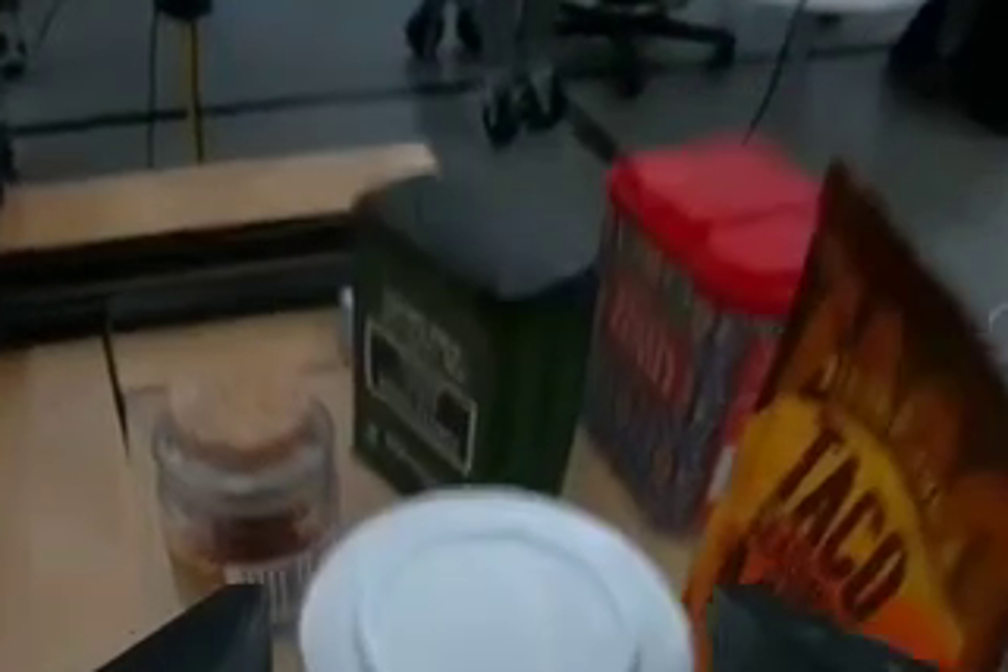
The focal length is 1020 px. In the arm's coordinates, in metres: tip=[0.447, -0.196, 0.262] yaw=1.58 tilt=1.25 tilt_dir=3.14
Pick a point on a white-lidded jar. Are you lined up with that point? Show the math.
White-lidded jar: at (488, 664)
Where the gripper would land if it went straight down: (489, 660)
Offset right in the picture ≈ 0.000 m
Offset up in the picture ≈ 0.000 m
Picture right, in the arm's axes = (cos(yaw), sin(yaw)) = (cos(1.58), sin(1.58)) = (-0.009, 1.000)
Picture up, in the arm's axes = (-sin(yaw), cos(yaw)) = (-1.000, -0.009)
Move = offset right × picture right + offset up × picture up = 0.000 × (-0.009, 1.000) + 0.000 × (-1.000, -0.009) = (0.000, 0.000) m
Target = tip + move = (0.447, -0.196) + (0.000, 0.000) = (0.447, -0.196) m
Length of the move = √(0.000² + 0.000²) = 0.000 m
Lined up (within 0.02 m)? 0.000 < 0.02, so yes
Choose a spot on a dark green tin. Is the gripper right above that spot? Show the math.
Dark green tin: at (463, 337)
Where the gripper would land if it went straight down: (489, 660)
Offset right in the picture ≈ 0.006 m (as if seen from straight overhead; perspective puts the point's pixel left of the landing spot)
Offset up in the picture ≈ 0.118 m
Picture right, in the arm's axes = (cos(yaw), sin(yaw)) = (cos(1.58), sin(1.58)) = (-0.009, 1.000)
Picture up, in the arm's axes = (-sin(yaw), cos(yaw)) = (-1.000, -0.009)
Move = offset right × picture right + offset up × picture up = 0.006 × (-0.009, 1.000) + 0.118 × (-1.000, -0.009) = (-0.118, 0.005) m
Target = tip + move = (0.447, -0.196) + (-0.118, 0.005) = (0.329, -0.191) m
Length of the move = √((-0.118)² + 0.005²) = 0.118 m
Lined up (within 0.02 m)? 0.118 ≥ 0.02, so no
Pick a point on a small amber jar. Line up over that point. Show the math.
Small amber jar: at (243, 478)
Where the gripper would land if it went straight down: (489, 660)
Offset right in the picture ≈ -0.040 m
Offset up in the picture ≈ 0.086 m
Picture right, in the arm's axes = (cos(yaw), sin(yaw)) = (cos(1.58), sin(1.58)) = (-0.009, 1.000)
Picture up, in the arm's axes = (-sin(yaw), cos(yaw)) = (-1.000, -0.009)
Move = offset right × picture right + offset up × picture up = -0.040 × (-0.009, 1.000) + 0.086 × (-1.000, -0.009) = (-0.086, -0.041) m
Target = tip + move = (0.447, -0.196) + (-0.086, -0.041) = (0.361, -0.237) m
Length of the move = √((-0.086)² + (-0.041)²) = 0.095 m
Lined up to begin with (within 0.02 m)? 0.095 ≥ 0.02, so no
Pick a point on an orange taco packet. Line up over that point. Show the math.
Orange taco packet: at (890, 510)
Where the gripper would land if it went straight down: (489, 660)
Offset right in the picture ≈ 0.064 m
Offset up in the picture ≈ 0.039 m
Picture right, in the arm's axes = (cos(yaw), sin(yaw)) = (cos(1.58), sin(1.58)) = (-0.009, 1.000)
Picture up, in the arm's axes = (-sin(yaw), cos(yaw)) = (-1.000, -0.009)
Move = offset right × picture right + offset up × picture up = 0.064 × (-0.009, 1.000) + 0.039 × (-1.000, -0.009) = (-0.040, 0.064) m
Target = tip + move = (0.447, -0.196) + (-0.040, 0.064) = (0.407, -0.132) m
Length of the move = √((-0.040)² + 0.064²) = 0.075 m
Lined up to begin with (within 0.02 m)? 0.075 ≥ 0.02, so no
